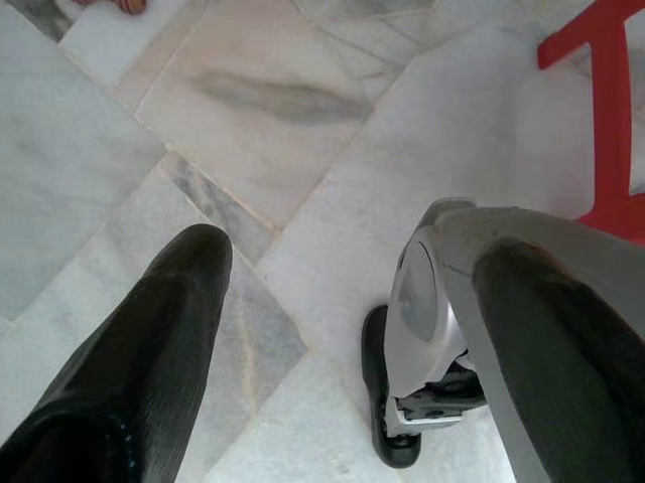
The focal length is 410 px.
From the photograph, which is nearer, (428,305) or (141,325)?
(141,325)

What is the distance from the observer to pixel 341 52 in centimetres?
60.0

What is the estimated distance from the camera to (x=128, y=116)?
0.595 meters

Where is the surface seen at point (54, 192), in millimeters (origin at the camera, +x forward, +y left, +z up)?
(582, 387, 72)

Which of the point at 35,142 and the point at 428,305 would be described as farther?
the point at 35,142

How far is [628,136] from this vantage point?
0.427 meters

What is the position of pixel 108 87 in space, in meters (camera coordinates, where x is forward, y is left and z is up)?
(0.601, 0.321, 0.230)

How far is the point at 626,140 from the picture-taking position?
42.7 centimetres

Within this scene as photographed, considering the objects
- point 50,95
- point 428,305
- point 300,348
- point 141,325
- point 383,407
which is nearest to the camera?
point 141,325

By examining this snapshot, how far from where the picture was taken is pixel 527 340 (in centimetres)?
7.8

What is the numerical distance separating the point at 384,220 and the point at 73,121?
47.5 cm

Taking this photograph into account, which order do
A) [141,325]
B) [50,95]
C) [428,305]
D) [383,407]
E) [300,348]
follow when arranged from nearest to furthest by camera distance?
[141,325] → [428,305] → [383,407] → [300,348] → [50,95]

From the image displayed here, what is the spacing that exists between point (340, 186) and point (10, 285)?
0.478 metres

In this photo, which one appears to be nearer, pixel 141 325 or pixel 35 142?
pixel 141 325

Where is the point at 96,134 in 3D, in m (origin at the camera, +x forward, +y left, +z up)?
(0.592, 0.334, 0.158)

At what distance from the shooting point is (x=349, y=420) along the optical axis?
54.1 cm

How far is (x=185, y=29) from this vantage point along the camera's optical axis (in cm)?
60.9

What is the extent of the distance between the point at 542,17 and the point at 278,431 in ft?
2.299

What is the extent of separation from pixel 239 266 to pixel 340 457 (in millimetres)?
286

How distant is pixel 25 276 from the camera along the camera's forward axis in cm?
56.9

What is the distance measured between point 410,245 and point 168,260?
0.216m

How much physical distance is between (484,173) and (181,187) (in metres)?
0.428

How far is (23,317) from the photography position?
1.845ft
